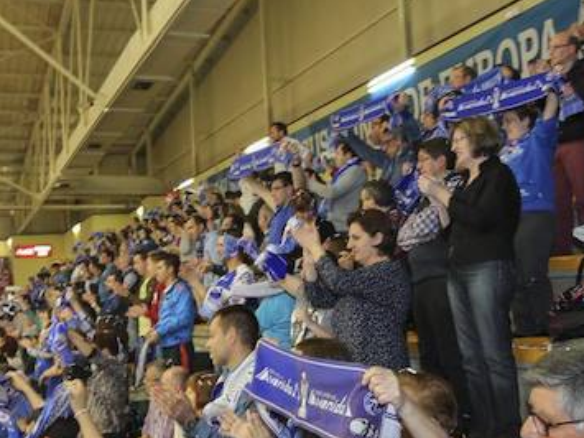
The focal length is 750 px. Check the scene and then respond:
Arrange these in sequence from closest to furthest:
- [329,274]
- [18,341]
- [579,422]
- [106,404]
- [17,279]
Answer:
1. [579,422]
2. [329,274]
3. [106,404]
4. [18,341]
5. [17,279]

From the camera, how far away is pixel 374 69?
419 inches

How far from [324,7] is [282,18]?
5.48ft

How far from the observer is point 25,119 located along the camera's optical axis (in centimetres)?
2050

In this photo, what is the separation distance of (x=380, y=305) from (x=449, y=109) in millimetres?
2084

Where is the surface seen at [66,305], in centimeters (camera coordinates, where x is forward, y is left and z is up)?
(793, 246, -94)

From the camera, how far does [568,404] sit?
1556mm

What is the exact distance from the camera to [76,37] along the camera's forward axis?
41.4 ft

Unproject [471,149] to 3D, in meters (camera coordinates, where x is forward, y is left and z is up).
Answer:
(3.83, -0.85, 0.32)

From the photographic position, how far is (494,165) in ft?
12.4

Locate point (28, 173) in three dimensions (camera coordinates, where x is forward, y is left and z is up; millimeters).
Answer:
(23737, 8477, 1434)

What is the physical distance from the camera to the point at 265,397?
7.88 feet

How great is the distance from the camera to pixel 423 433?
6.34 feet

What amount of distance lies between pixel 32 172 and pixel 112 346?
62.0ft

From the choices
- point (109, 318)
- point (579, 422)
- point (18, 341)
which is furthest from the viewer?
point (18, 341)

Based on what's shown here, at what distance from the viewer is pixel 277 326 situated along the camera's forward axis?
475cm

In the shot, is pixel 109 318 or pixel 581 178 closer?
pixel 581 178

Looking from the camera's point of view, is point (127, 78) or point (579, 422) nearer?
point (579, 422)

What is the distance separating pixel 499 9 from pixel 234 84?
324 inches

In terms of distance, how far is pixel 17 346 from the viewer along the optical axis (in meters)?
8.26

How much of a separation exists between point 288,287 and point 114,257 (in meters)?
8.49

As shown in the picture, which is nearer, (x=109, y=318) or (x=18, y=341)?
(x=109, y=318)

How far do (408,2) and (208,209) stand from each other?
3501 mm
